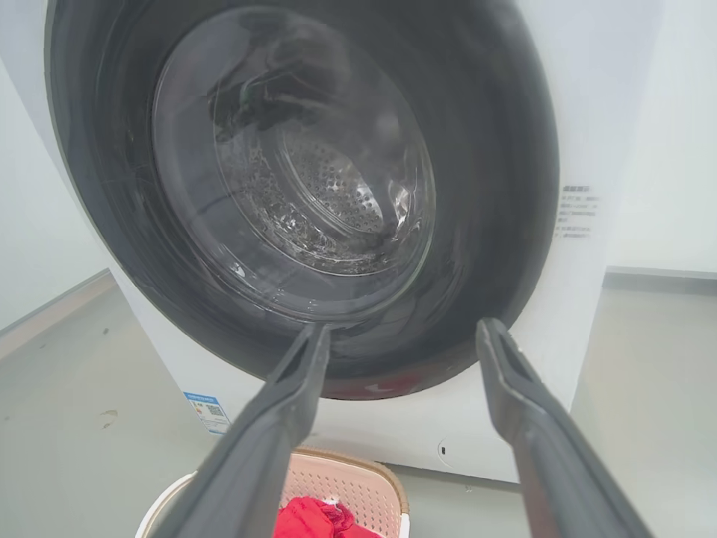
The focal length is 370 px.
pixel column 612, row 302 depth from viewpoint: 820 millimeters
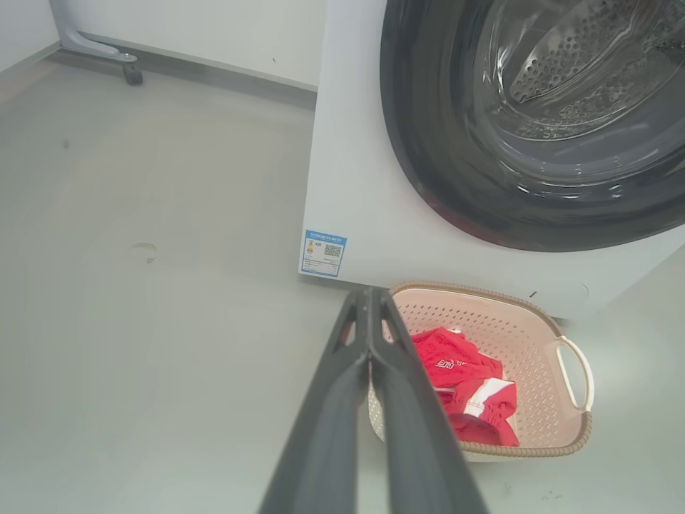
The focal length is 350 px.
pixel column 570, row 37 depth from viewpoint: 358 millimeters
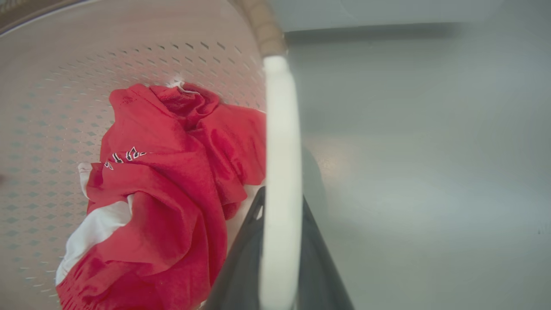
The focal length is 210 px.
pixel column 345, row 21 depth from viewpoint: 165 millimeters
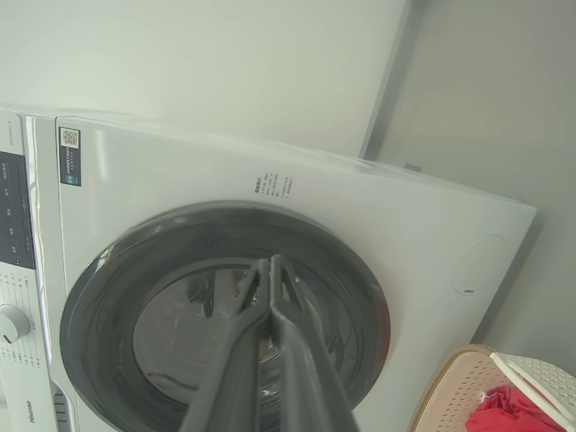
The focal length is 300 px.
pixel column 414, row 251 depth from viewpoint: 459 millimeters
